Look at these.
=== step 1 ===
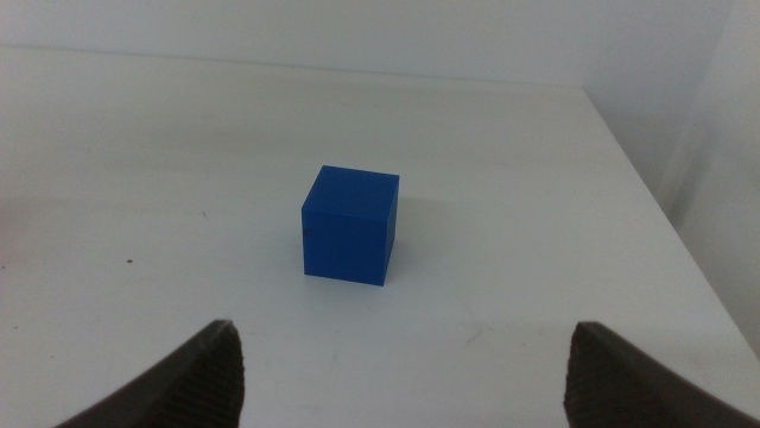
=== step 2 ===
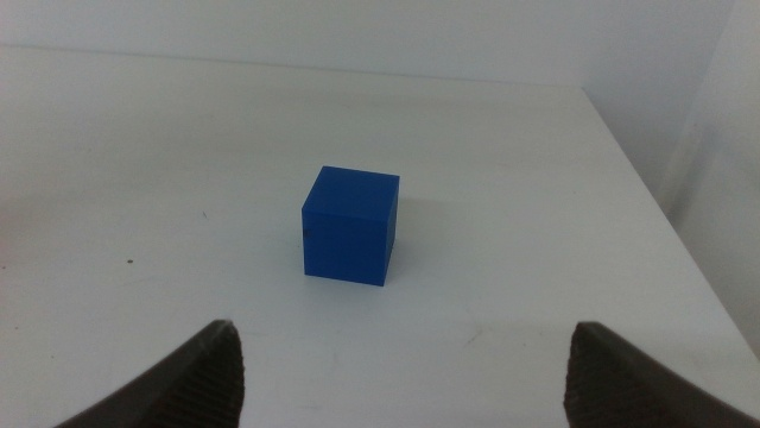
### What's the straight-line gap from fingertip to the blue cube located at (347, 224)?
7.3 inches.

